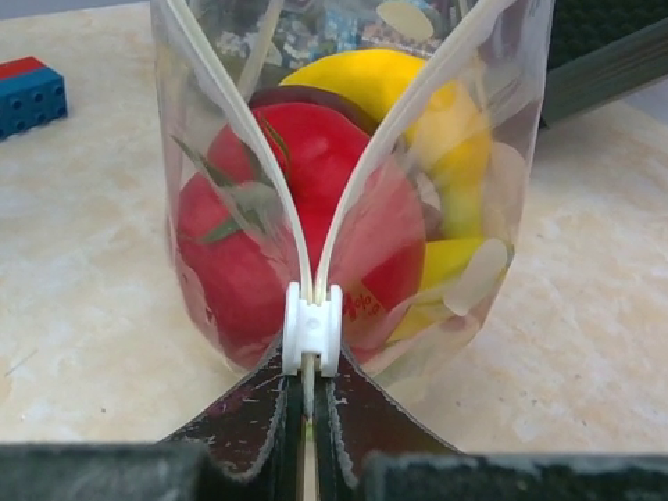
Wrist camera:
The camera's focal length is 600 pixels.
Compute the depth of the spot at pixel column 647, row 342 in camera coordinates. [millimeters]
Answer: 384 millimeters
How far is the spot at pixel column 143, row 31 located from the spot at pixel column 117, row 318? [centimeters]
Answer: 35.4 centimeters
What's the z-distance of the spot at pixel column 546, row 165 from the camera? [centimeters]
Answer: 52.4 centimeters
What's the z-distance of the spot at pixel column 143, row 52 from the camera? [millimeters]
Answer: 536 millimeters
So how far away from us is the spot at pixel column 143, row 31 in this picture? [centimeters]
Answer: 56.6 centimeters
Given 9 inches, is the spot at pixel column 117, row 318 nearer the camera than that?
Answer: nope
